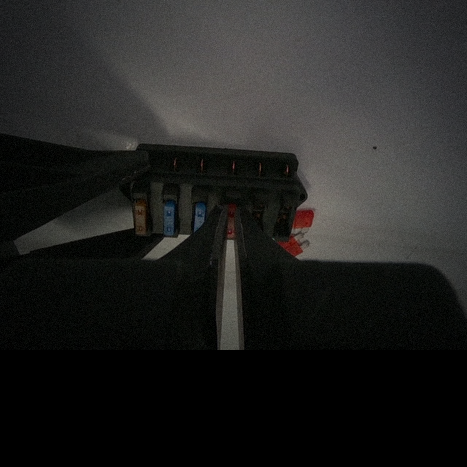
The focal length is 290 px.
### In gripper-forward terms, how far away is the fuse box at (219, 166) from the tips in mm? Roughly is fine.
approx. 26 millimeters

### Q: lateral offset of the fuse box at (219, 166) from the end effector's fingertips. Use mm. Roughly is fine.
4 millimeters to the left

